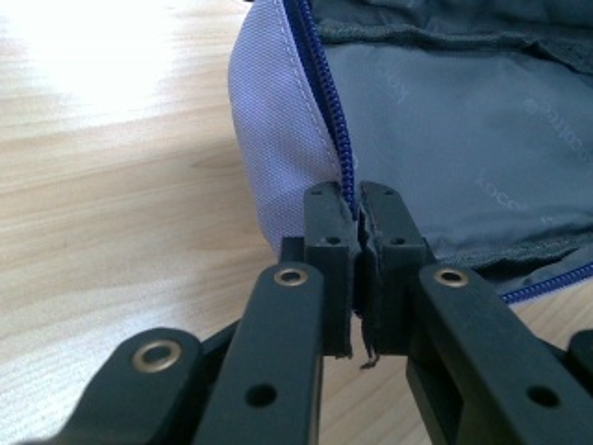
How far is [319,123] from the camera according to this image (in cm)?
10.6

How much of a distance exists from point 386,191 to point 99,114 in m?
0.219

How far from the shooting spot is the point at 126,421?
50mm

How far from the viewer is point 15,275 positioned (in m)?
0.195

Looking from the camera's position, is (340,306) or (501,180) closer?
(340,306)

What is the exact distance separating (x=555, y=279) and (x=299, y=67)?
0.361 feet

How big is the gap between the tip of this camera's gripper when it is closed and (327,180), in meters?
0.009

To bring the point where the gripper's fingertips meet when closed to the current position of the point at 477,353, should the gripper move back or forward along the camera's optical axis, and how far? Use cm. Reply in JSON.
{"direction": "back", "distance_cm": 5.2}

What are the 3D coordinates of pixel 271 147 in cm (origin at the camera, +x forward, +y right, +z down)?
(11.8, -0.7, -2.2)

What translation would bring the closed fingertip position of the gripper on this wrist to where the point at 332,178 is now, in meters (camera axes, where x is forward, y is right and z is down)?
(0.004, -0.002, -0.007)

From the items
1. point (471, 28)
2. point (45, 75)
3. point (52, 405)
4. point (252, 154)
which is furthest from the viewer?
point (45, 75)

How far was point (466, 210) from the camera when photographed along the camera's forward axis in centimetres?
16.4

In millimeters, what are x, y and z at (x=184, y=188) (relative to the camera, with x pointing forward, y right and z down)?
(247, -67, -21)

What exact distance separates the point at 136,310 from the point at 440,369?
0.166m

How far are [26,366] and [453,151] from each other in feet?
0.675

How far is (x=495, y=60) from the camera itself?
19.7 centimetres

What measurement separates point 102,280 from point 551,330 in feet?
0.928

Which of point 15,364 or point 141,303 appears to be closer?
point 15,364

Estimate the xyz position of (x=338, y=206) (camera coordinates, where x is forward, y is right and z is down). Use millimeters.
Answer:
(99, 10, -4)

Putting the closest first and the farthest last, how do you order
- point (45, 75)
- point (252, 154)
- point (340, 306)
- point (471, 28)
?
point (340, 306), point (252, 154), point (471, 28), point (45, 75)

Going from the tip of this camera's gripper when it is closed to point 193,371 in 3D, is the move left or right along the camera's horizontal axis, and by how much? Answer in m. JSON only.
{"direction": "left", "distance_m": 0.027}

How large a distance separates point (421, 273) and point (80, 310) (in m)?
0.175

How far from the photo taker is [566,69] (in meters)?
0.194

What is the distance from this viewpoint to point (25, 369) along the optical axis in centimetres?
17.5

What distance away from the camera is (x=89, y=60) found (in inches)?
11.15

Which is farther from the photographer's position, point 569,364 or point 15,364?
point 15,364

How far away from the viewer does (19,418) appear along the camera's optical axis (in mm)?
166
